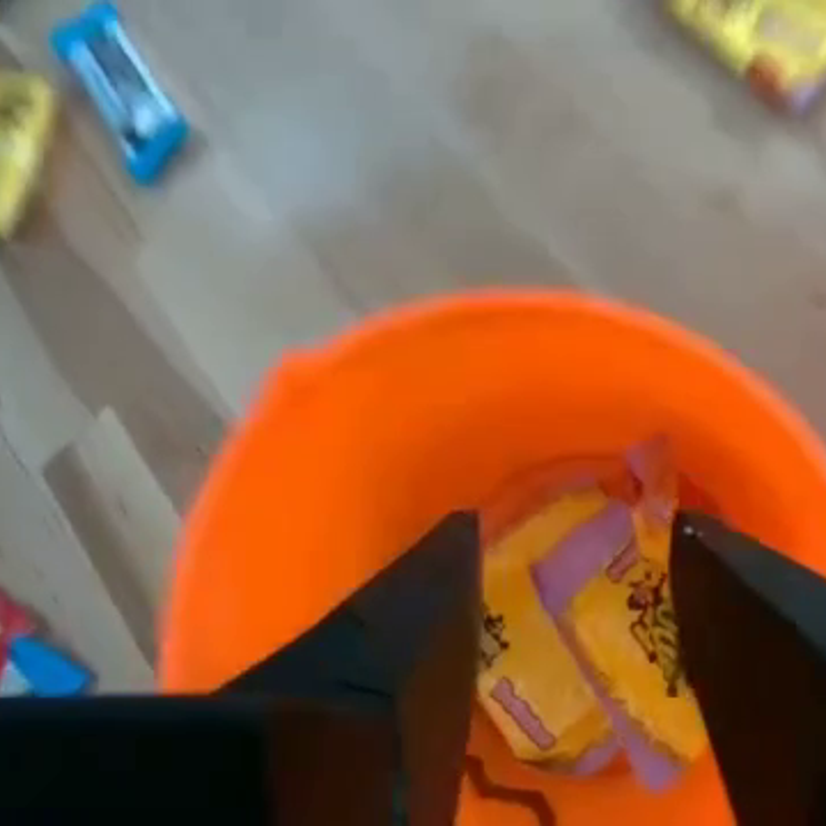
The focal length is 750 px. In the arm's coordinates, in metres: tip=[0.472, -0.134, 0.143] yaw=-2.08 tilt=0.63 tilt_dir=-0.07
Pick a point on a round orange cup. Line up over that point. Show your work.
Round orange cup: at (388, 425)
Going straight down, the gripper lands at: (681, 555)
Gap right in the picture ≈ -0.062 m
Gap up in the picture ≈ 0.031 m
Picture right, in the arm's axes = (cos(yaw), sin(yaw)) = (cos(-2.08), sin(-2.08)) = (-0.487, -0.873)
Picture up, in the arm's axes = (-sin(yaw), cos(yaw)) = (0.873, -0.487)
Move = gap right × picture right + gap up × picture up = -0.062 × (-0.487, -0.873) + 0.031 × (0.873, -0.487) = (0.057, 0.039) m
Goal = tip + move = (0.472, -0.134) + (0.057, 0.039) = (0.529, -0.095) m
Distance to move = √(0.057² + 0.039²) = 0.069 m
Lined up before moving (within 0.02 m)? 0.069 ≥ 0.02, so no
